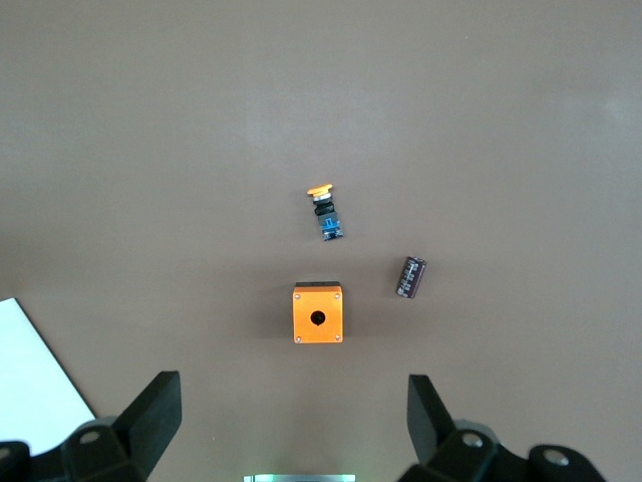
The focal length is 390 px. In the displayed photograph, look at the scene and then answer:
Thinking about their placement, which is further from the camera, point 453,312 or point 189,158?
point 453,312

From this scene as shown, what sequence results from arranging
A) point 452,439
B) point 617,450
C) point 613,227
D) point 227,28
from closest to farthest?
point 452,439, point 227,28, point 613,227, point 617,450

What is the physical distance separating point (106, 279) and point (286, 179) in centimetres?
33.4

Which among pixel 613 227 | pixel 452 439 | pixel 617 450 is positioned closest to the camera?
pixel 452 439

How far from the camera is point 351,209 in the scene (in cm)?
60.7

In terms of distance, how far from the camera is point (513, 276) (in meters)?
0.626

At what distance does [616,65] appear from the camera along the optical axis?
0.574 meters

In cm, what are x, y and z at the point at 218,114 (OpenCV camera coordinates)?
(-15.8, -19.2, 58.2)

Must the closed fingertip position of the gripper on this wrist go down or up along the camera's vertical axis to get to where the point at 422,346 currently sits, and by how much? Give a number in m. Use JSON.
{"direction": "down", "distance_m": 0.114}

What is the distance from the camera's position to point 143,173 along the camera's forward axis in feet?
1.955

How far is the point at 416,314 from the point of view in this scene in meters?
0.636

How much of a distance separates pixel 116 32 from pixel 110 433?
2.049ft

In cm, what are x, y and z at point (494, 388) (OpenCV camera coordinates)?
(29.1, 24.8, 65.8)

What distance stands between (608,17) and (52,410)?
104.6cm

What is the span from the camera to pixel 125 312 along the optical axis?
0.633 m

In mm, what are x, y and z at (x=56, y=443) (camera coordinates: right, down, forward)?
(-416, 313, 600)

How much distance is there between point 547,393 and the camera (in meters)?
0.660

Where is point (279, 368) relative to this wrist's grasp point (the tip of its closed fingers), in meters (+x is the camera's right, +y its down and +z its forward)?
(-0.063, 0.150, 0.486)

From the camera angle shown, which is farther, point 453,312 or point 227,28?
point 453,312

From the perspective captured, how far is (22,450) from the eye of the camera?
0.117 m

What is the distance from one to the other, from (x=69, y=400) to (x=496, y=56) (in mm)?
873

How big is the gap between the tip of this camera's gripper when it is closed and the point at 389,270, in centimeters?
47.5

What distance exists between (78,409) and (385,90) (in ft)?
2.368

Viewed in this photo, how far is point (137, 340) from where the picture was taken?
2.104 feet

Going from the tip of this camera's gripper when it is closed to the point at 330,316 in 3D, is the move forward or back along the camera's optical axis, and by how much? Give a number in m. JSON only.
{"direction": "forward", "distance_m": 0.411}

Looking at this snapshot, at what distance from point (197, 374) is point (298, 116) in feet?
1.480
